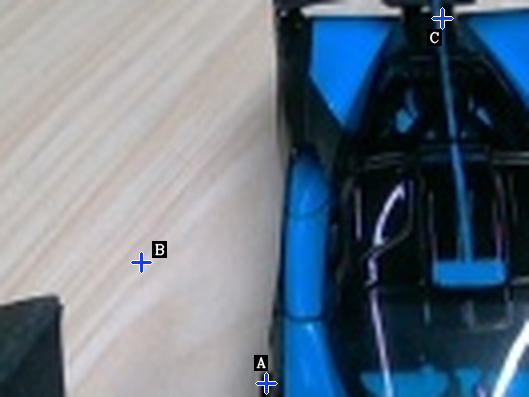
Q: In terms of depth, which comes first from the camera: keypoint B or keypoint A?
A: Keypoint A
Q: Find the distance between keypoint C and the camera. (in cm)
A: Roughly 18.8 cm
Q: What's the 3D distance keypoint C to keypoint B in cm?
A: Roughly 8.3 cm
